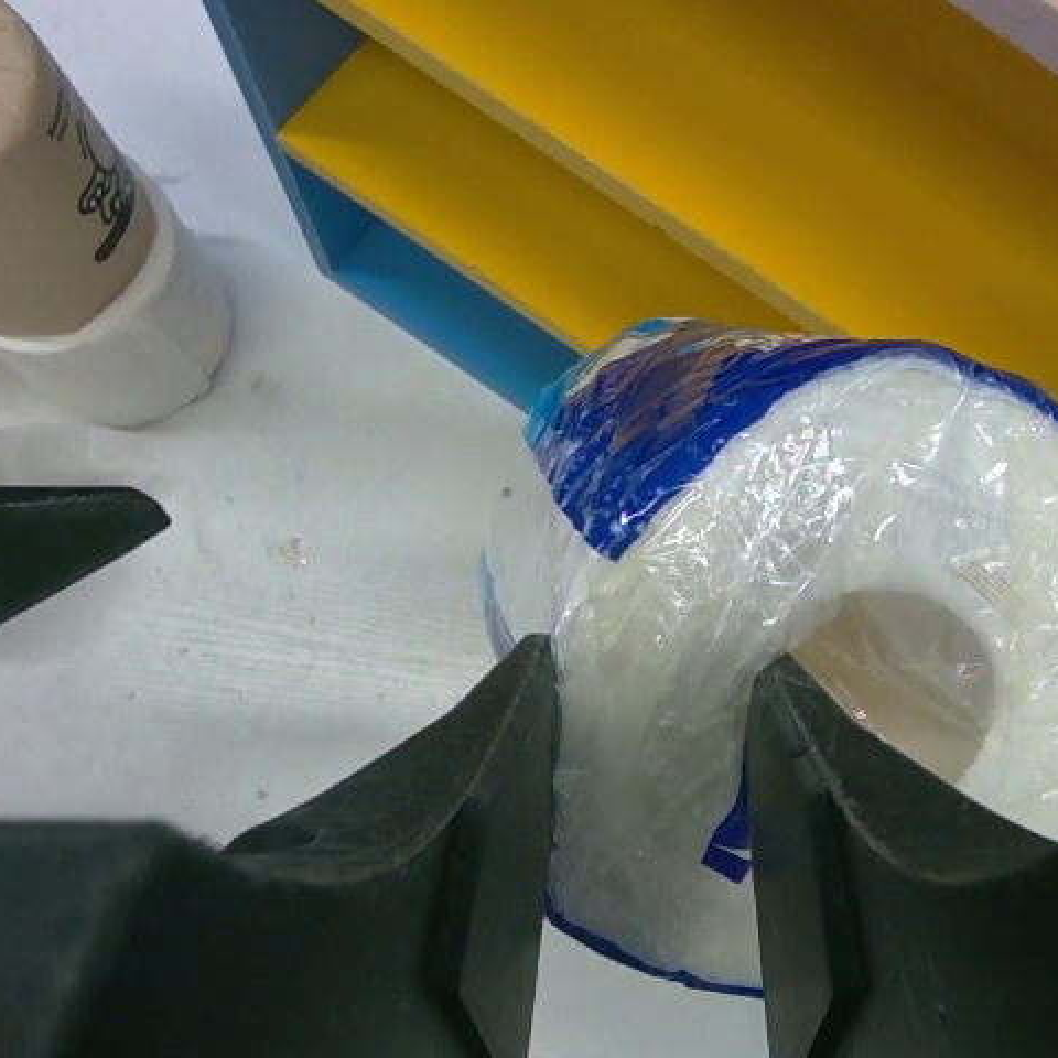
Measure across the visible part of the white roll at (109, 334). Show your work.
True span ≈ 10.3 cm
Opposite edges: (36, 389), (208, 261)
Span in pixels = √((208 - 36)² + (389 - 261)²) = 214 px
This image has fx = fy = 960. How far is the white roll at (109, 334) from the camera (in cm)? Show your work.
Depth = focal length · true span / span in pixels = 960 · 10.3 / 214 = 46.2 cm
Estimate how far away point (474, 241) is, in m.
0.425
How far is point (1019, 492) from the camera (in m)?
0.140
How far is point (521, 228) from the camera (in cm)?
43.0
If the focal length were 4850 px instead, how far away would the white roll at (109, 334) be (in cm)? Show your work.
Depth = focal length · true span / span in pixels = 4850 · 10.3 / 214 = 233.4 cm
